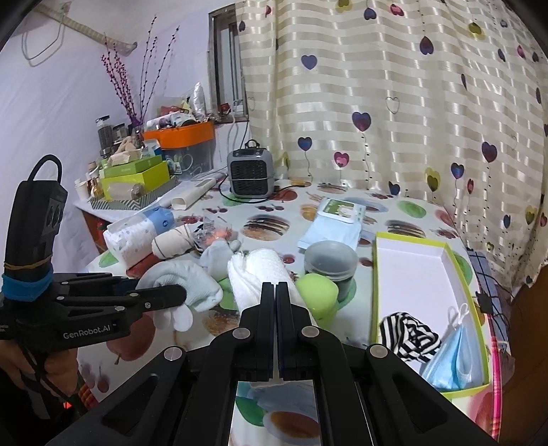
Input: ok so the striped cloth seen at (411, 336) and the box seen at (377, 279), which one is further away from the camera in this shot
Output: The box.
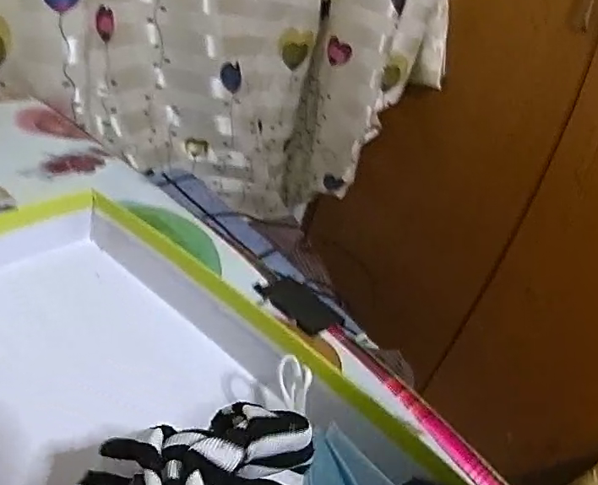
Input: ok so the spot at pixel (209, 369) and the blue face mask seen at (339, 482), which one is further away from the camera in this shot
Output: The spot at pixel (209, 369).
